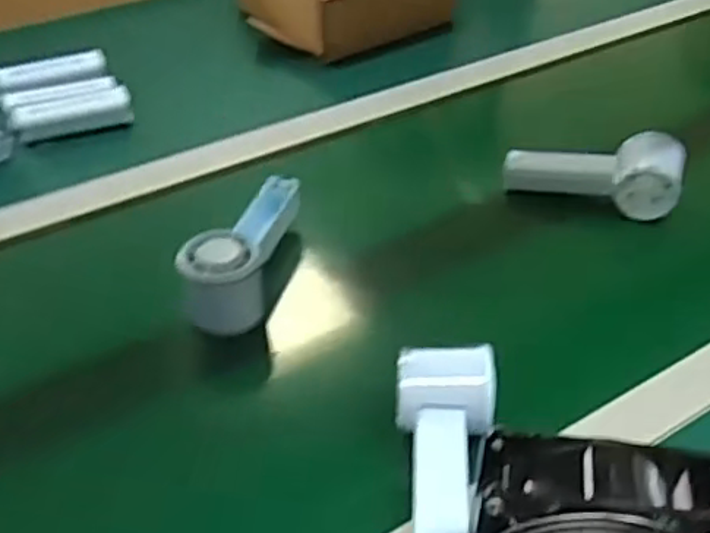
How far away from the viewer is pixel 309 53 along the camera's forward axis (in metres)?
0.95

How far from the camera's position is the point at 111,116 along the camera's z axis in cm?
83.2

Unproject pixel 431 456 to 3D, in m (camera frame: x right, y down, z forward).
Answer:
(0.047, 0.114, 0.498)

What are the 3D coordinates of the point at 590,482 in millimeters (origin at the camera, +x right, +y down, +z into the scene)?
(108, 98, 371)

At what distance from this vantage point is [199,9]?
3.322 ft

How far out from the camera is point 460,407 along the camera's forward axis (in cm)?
51.1

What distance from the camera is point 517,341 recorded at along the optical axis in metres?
0.90

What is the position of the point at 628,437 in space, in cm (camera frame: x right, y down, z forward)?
(18.7, 11.6, 55.6)

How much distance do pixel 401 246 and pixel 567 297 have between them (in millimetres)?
184

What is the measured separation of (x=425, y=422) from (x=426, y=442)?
0.51 inches

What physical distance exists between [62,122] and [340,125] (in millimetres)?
260

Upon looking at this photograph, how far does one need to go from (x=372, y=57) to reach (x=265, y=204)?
13.99 inches

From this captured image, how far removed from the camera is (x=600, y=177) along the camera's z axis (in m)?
0.73

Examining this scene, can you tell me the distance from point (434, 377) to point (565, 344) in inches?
16.11

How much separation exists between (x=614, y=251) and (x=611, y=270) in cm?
2.0

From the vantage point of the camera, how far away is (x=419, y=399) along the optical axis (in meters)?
0.52

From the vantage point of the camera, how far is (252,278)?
2.031 feet

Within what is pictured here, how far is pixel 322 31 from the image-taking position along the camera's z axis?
920mm
